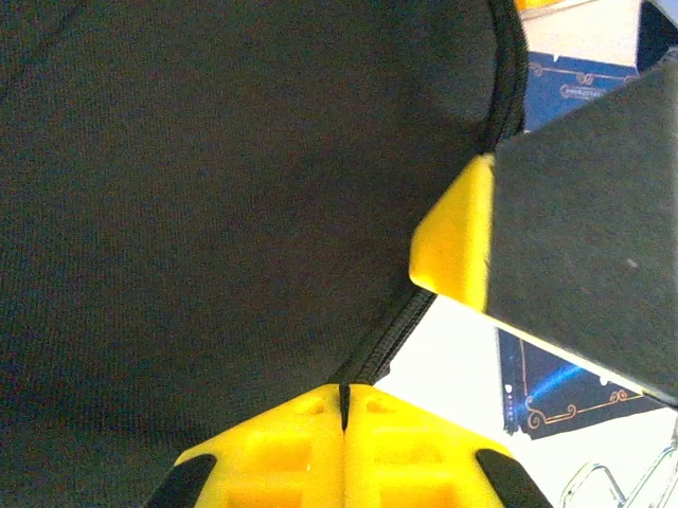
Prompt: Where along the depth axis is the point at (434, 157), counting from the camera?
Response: 20.0 centimeters

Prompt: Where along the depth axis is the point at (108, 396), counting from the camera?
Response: 15.1 centimeters

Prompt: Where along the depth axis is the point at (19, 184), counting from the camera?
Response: 14.1 centimeters

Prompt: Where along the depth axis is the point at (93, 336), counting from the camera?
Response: 15.1 centimeters

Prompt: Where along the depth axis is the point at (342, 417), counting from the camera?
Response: 7.6 centimeters

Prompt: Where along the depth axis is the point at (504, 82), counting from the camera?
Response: 21.0 centimeters

